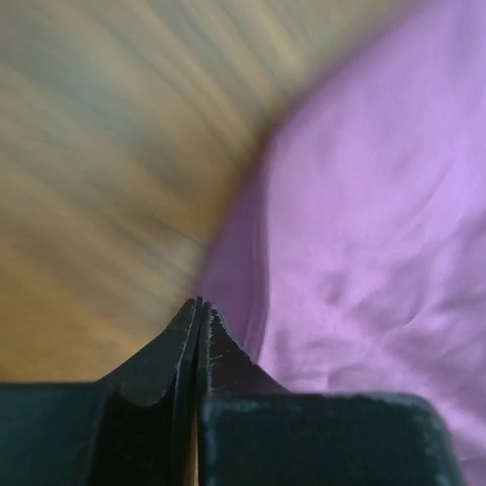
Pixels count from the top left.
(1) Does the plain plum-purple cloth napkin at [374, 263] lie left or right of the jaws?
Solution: right
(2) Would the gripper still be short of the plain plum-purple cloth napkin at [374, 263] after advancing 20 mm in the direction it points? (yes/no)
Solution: yes
